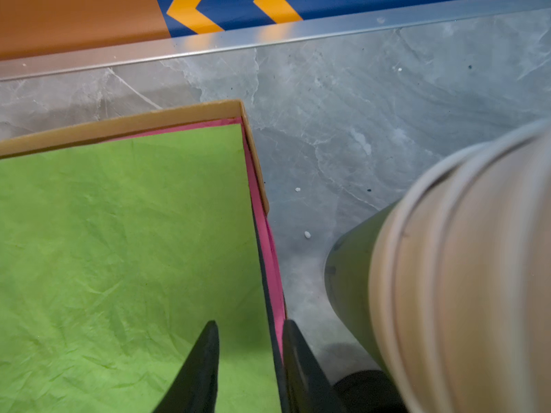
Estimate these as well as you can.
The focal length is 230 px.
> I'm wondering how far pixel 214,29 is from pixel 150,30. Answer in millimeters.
65 mm
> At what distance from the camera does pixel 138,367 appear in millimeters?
115 mm
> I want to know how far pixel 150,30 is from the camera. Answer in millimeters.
223 mm
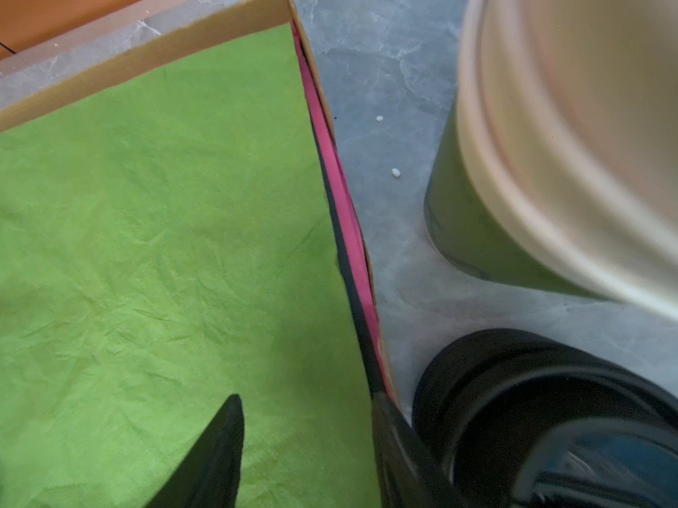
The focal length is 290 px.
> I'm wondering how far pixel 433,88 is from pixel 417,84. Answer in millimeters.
10 mm
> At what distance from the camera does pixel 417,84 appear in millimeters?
175 mm
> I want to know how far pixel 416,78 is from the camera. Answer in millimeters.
175 mm
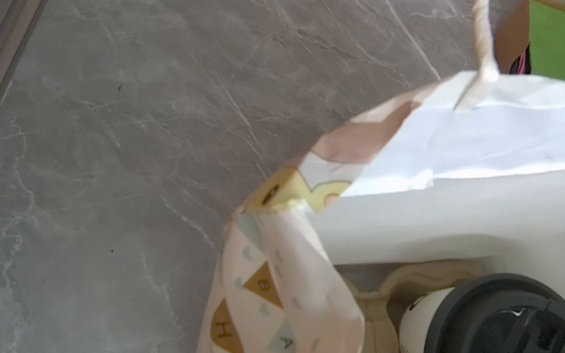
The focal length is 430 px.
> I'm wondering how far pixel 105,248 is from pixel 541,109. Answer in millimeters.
307 mm
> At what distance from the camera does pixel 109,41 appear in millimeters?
389 mm
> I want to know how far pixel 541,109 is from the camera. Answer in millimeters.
97 mm
